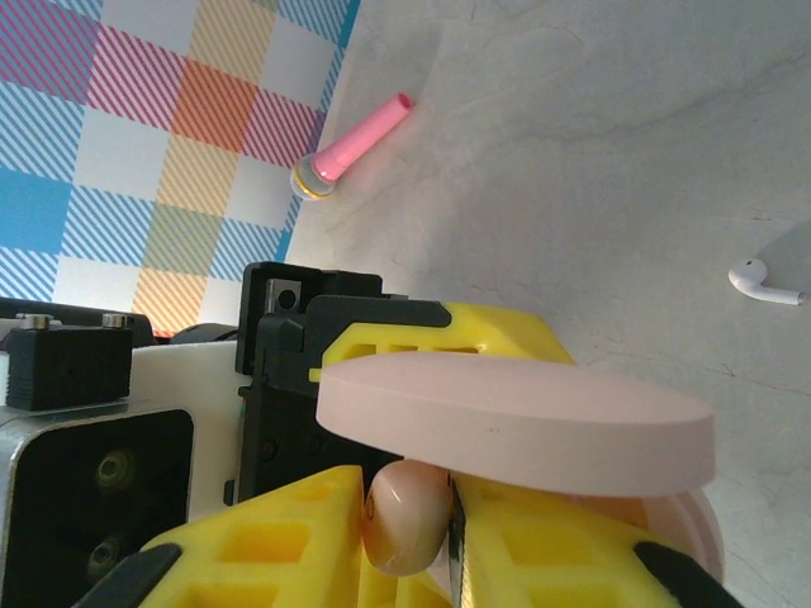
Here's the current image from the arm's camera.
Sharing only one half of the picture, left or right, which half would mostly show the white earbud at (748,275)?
Right
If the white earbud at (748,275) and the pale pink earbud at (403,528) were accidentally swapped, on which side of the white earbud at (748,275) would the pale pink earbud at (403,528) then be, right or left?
Right
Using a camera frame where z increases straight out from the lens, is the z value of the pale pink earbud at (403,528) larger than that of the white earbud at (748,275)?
No
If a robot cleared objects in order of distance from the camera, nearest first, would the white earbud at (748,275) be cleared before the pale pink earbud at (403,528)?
No
